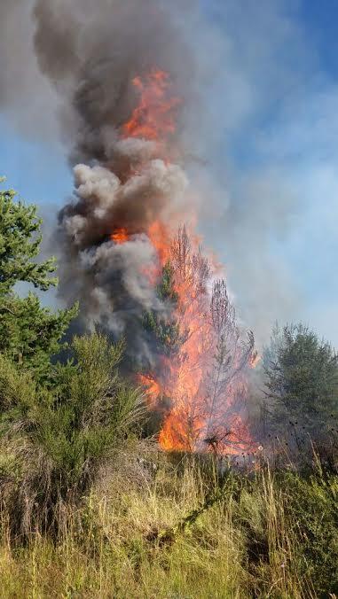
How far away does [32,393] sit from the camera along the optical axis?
479cm

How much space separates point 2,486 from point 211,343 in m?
20.8

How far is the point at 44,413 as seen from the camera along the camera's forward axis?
4676mm

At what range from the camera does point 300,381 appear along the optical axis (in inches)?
1073

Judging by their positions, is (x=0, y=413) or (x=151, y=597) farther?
(x=0, y=413)

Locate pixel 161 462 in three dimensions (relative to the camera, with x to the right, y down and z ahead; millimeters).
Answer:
(-99, 2263, 5547)

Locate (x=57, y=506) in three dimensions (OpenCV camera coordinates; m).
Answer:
(-1.20, 2.22, 4.27)

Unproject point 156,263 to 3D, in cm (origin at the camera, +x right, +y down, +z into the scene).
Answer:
(-101, -292, 3241)

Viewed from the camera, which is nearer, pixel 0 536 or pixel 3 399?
pixel 0 536

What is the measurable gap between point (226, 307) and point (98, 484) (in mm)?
20987

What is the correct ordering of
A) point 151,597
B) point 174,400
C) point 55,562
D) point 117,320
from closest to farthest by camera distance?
point 151,597, point 55,562, point 174,400, point 117,320

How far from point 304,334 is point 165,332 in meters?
12.4

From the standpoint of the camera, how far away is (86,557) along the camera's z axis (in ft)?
11.3

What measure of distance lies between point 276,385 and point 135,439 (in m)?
25.3

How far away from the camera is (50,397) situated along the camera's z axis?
191 inches

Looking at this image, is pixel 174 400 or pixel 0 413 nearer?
pixel 0 413

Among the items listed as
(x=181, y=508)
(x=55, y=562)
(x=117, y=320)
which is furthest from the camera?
(x=117, y=320)

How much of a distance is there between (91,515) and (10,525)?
1.03m

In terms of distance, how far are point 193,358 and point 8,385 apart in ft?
70.3

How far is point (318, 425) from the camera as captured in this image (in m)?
25.8

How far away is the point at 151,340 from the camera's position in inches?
1051

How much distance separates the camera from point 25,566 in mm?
3486

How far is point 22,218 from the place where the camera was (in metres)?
13.6
